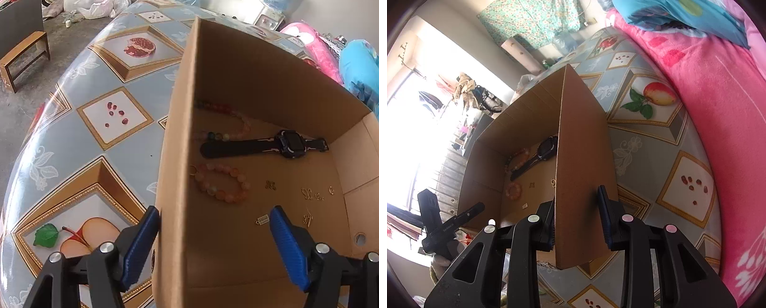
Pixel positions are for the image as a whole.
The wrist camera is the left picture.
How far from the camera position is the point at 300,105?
0.720 ft

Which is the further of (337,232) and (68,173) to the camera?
(337,232)

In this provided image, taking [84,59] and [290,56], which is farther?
[84,59]

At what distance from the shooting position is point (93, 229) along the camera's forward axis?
0.478 feet

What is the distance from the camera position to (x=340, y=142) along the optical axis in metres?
0.254

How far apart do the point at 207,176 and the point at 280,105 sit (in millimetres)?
135

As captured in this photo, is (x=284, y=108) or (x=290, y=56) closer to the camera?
(x=290, y=56)

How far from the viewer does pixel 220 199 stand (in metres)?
0.183

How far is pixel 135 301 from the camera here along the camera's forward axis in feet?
0.414

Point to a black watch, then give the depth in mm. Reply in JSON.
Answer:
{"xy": [288, 144], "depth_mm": 223}

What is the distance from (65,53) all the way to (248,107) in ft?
3.786

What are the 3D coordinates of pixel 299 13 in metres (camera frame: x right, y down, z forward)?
(1.080, -1.501, 1.369)

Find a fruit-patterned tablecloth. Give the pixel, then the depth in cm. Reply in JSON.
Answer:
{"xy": [113, 114], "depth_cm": 20.3}

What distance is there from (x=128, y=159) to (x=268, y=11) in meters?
1.951

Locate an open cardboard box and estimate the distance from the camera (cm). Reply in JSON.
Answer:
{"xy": [244, 76], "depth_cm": 19.7}

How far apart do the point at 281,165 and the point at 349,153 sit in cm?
14.6

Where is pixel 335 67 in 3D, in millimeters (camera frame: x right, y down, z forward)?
(483, -306, 463)

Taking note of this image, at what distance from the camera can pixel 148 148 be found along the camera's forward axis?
19.8 centimetres

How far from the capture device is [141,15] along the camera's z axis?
1.082ft

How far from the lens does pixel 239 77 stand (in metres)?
0.199
